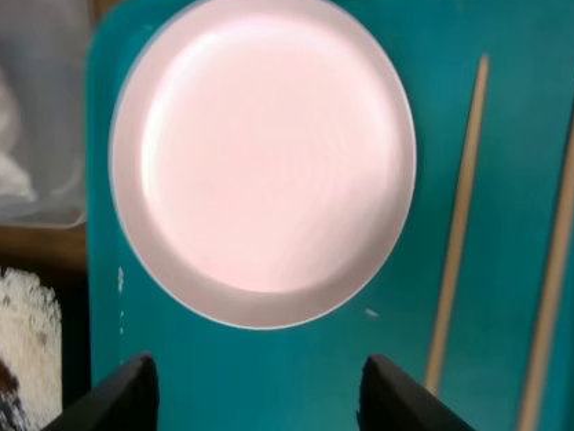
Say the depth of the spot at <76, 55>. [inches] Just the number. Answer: 12.0
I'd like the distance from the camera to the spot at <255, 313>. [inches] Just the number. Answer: 10.5
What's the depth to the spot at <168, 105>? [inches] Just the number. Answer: 11.0
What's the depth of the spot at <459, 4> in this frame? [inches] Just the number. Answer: 8.7
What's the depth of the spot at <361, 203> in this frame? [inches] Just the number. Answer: 9.6
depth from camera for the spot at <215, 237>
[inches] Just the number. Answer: 11.1
